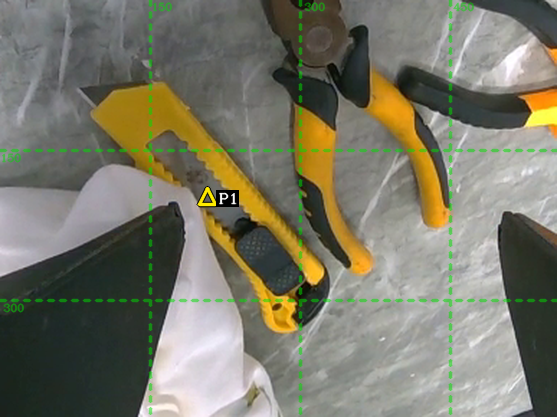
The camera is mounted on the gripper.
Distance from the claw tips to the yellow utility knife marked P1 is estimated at 6.3 centimetres.
